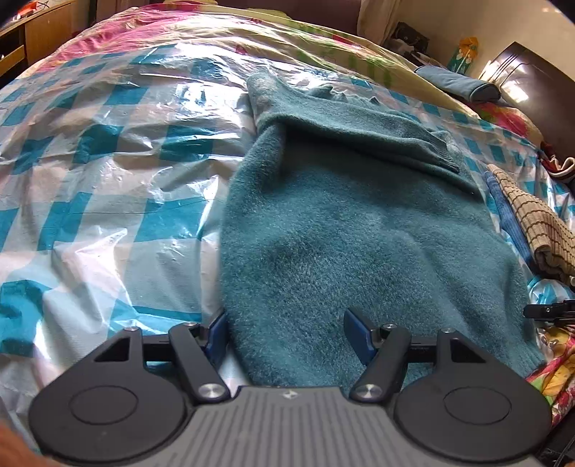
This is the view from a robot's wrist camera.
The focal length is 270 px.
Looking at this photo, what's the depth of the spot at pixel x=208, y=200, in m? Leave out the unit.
0.228
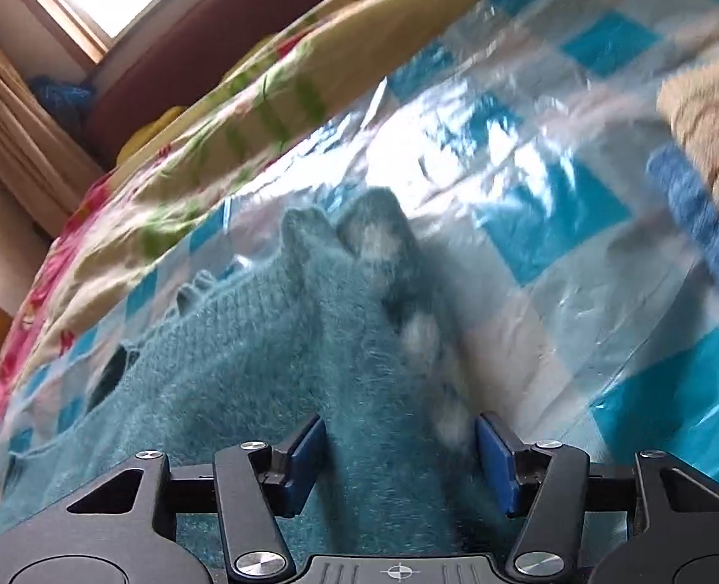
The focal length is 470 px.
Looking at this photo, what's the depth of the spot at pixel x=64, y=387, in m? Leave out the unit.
0.442
